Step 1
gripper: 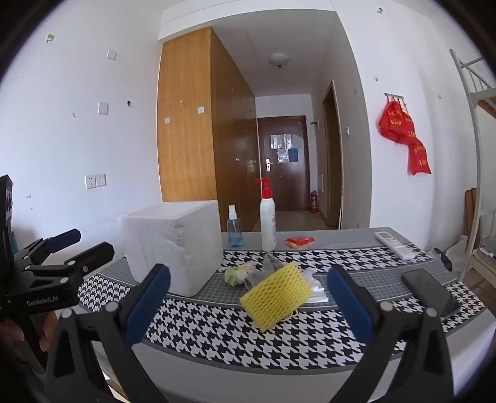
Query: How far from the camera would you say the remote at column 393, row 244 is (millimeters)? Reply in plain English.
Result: It's 410 mm away.
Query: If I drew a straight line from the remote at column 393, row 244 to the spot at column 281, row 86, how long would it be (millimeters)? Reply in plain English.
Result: It comes to 3613 mm.
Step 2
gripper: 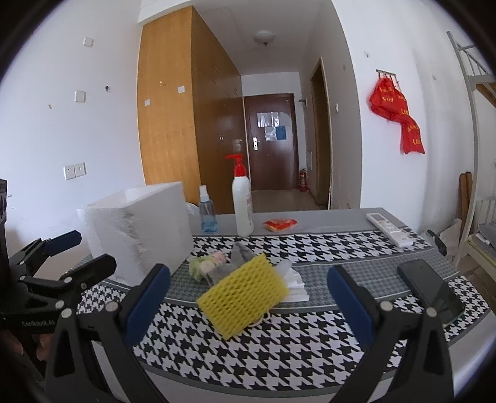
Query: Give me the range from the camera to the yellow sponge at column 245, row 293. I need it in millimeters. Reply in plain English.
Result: 223 mm or so.
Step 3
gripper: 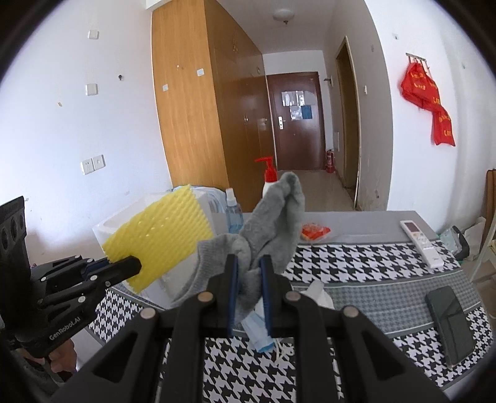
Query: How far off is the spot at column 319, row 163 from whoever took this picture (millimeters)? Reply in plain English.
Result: Depth: 3583 mm.
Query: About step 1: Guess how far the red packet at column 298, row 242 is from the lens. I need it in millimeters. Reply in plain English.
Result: It's 513 mm away.
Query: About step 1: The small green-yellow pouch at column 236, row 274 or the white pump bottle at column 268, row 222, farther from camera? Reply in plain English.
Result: That's the white pump bottle.
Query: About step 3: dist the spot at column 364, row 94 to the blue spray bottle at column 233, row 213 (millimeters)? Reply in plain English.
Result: About 1737 mm apart.
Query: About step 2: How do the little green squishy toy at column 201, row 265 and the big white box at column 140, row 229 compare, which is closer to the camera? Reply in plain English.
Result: Pretty sure it's the big white box.
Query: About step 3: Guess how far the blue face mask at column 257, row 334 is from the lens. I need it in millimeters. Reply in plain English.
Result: It's 221 mm away.
